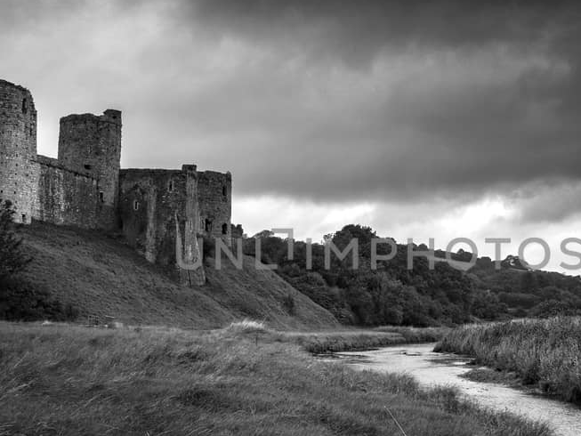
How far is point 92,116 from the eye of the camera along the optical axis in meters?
60.1

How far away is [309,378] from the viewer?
17150 mm

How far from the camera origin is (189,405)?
1102 cm

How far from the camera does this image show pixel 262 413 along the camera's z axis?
1125cm

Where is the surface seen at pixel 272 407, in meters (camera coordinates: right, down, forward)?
(-0.27, 3.38, 12.02)

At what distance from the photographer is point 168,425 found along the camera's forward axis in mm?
8731

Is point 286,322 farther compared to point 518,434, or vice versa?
point 286,322

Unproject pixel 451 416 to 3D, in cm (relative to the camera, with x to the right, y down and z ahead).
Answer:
(358, 442, 1454)

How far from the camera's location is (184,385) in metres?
12.2

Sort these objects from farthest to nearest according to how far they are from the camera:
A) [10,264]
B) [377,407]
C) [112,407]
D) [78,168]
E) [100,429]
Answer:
[78,168] > [10,264] > [377,407] > [112,407] > [100,429]

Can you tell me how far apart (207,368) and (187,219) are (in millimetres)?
43276

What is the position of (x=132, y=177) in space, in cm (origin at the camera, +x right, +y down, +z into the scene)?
(-1337, -334, 6166)

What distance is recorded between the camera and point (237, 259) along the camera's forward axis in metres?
69.3

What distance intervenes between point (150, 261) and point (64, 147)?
12.4m

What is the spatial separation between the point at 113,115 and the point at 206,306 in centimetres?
1956

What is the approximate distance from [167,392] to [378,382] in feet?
33.0

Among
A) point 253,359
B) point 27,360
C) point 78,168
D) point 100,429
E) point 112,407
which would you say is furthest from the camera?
point 78,168

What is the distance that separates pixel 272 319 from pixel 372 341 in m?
9.43

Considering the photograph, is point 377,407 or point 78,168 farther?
point 78,168

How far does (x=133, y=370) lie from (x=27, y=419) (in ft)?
18.5

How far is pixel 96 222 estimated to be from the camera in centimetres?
5831

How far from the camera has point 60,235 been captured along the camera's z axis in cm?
5191

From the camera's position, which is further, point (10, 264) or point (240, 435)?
point (10, 264)
